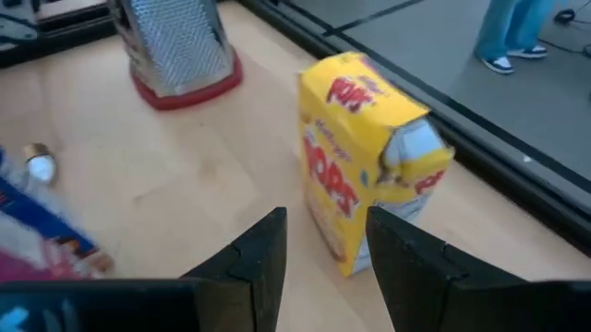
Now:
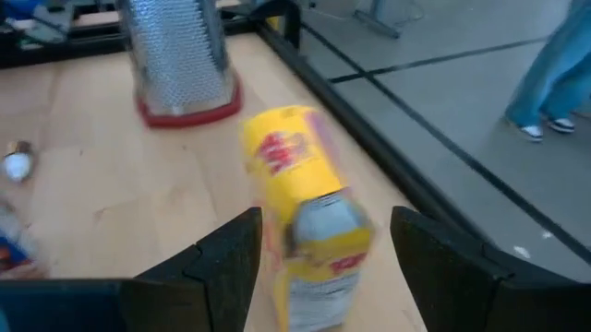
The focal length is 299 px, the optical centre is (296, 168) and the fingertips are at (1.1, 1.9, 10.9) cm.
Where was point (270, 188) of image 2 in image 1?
[355, 125]
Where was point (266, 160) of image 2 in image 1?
[340, 102]
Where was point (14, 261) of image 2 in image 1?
[85, 251]
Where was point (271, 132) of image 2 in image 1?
[337, 77]
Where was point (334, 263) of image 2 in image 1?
[420, 182]
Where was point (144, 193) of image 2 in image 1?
[176, 173]
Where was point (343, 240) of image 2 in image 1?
[430, 158]
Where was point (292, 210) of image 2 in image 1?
[385, 137]
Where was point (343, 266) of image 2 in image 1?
[426, 185]
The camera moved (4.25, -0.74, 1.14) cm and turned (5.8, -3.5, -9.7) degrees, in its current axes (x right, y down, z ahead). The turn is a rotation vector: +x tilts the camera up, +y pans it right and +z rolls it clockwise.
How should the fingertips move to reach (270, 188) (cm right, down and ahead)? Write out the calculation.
Match in image 1: (355, 125)
Lens distortion: small
Corrected for the turn = (355, 125) rotated by (-5.8, 3.5, 9.7) degrees = (378, 167)
Parallax in x = 378 - 270 = 108 px
Pixels from centre = 378 - 296 = 82 px
Depth = (focal length * move right - pixels from centre * move ahead) / parallax = (299 * 4.25 - 82 * 1.14) / 108 = (1270.75 - 93.48) / 108 = 1177.27 / 108 = 10.9 cm
Right of the camera = (x - centre x) * depth / focal length = (270 - 296) * 10.9 / 299 = -0.9 cm
Down from the camera = (y - centre y) * depth / focal length = (188 - 168) * 10.9 / 299 = 0.7 cm
Offset = (right, down, depth) - fingertips = (-0.9, 0.7, 10.9) - (1.1, 1.9, 10.9) = (-2.0, -1.2, 0.0) cm
Is that point where the fingertips would close? maybe
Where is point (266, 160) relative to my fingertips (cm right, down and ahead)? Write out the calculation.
Match in image 1: (340, 102)
Lens distortion: small
Corrected for the turn = (340, 102) rotated by (-5.8, 3.5, 9.7) degrees = (366, 142)
Parallax in x = 366 - 266 = 100 px
Pixels from centre = 366 - 296 = 70 px
Depth = (focal length * move right - pixels from centre * move ahead) / parallax = (299 * 4.25 - 70 * 1.14) / 100 = (1270.75 - 79.8) / 100 = 1190.95 / 100 = 11.9 cm
Right of the camera = (x - centre x) * depth / focal length = (266 - 296) * 11.9 / 299 = -1.2 cm
Down from the camera = (y - centre y) * depth / focal length = (160 - 168) * 11.9 / 299 = -0.3 cm
Offset = (right, down, depth) - fingertips = (-1.2, -0.3, 11.9) - (1.1, 1.9, 10.9) = (-2.3, -2.2, 1.0) cm
Is that point where the fingertips would close? no
